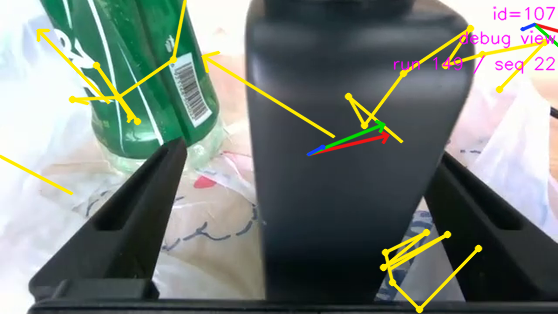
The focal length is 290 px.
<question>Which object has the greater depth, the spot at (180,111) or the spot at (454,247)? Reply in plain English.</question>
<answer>Checking the spot at (180,111) against the spot at (454,247), the farther from the camera turns out to be the spot at (180,111).</answer>
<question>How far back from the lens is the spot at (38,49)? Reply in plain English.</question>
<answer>From the lens, the spot at (38,49) is about 130 millimetres away.</answer>
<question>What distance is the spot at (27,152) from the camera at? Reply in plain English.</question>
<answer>The spot at (27,152) sits 130 millimetres from the camera.</answer>
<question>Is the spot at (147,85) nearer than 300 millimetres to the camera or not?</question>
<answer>yes</answer>
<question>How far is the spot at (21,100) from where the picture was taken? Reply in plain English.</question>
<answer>The estimated depth of the spot at (21,100) from the camera is 128 millimetres.</answer>
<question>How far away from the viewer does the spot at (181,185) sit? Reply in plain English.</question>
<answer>The distance between the lens and the spot at (181,185) is 161 millimetres.</answer>
